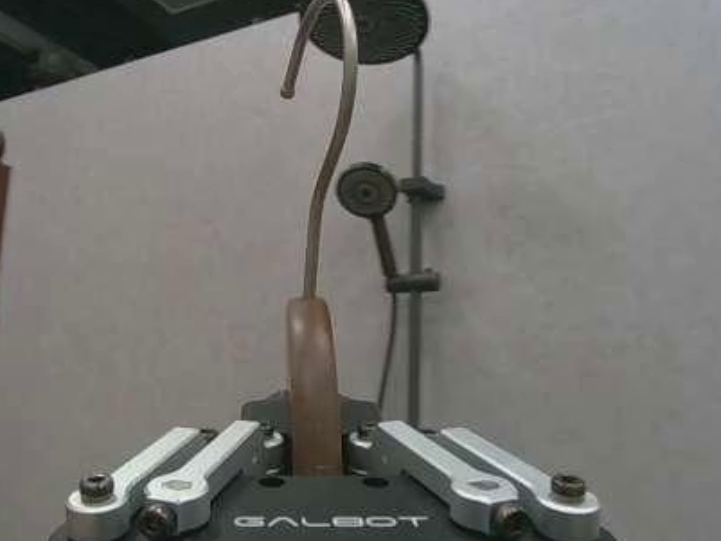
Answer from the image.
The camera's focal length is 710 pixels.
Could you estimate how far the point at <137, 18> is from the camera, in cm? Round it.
It's roughly 457 centimeters from the lens.
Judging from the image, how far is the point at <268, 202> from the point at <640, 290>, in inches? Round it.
Estimated: 32 inches.
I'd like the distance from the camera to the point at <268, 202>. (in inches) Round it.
Depth: 65 inches.
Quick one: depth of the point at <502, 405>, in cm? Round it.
It's 133 centimeters away.
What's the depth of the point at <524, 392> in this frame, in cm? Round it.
Somewhere near 131 centimeters.
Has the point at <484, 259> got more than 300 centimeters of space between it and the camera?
no
